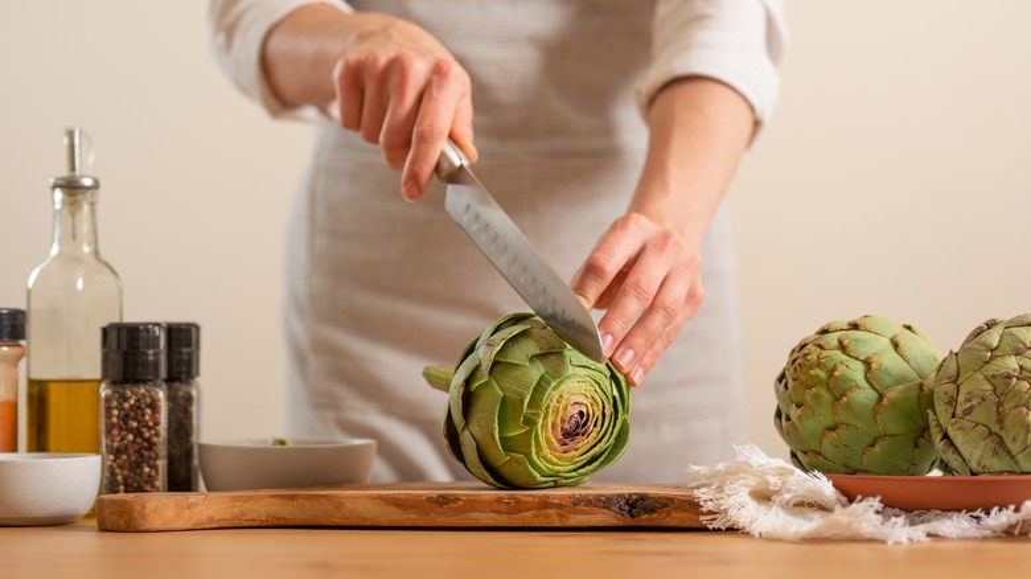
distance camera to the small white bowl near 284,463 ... 135 cm
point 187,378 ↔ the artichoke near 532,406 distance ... 29 cm
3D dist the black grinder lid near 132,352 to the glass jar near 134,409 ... 4 cm
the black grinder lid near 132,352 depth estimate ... 133 cm
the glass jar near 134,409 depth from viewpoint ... 134 cm
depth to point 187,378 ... 140 cm
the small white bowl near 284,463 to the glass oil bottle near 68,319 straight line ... 21 cm
